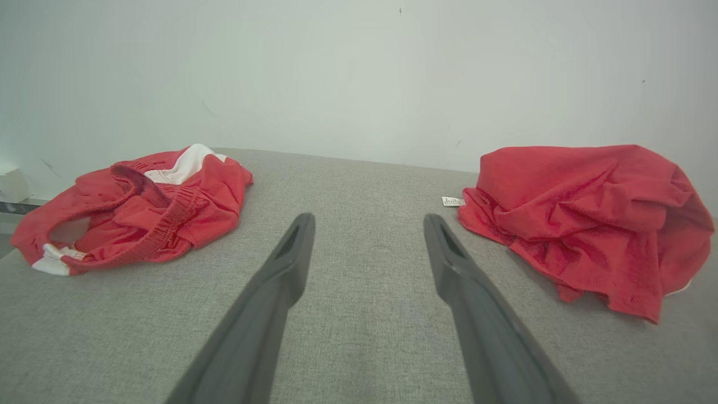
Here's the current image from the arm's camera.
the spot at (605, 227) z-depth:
10 inches
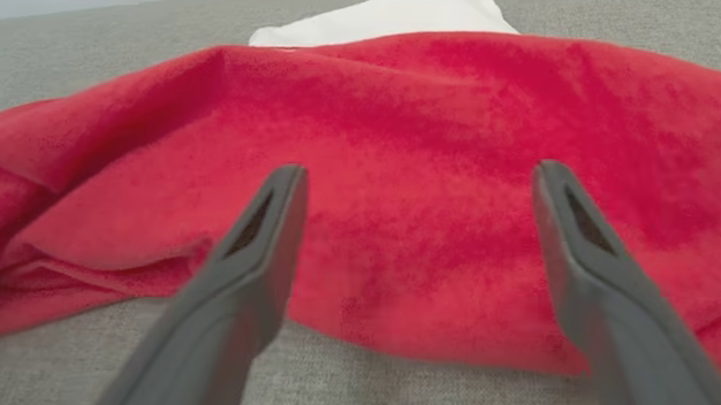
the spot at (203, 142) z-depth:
8 inches
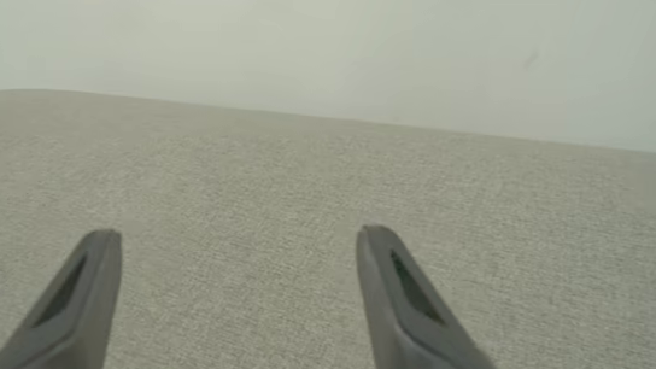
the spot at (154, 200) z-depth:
13 inches
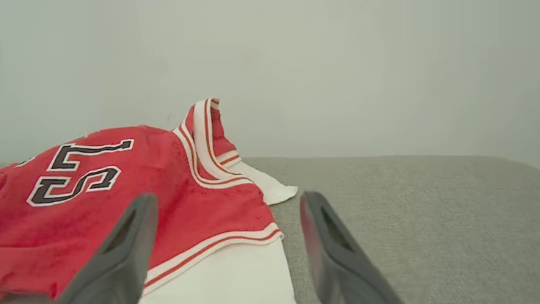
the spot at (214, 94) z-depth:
24 inches
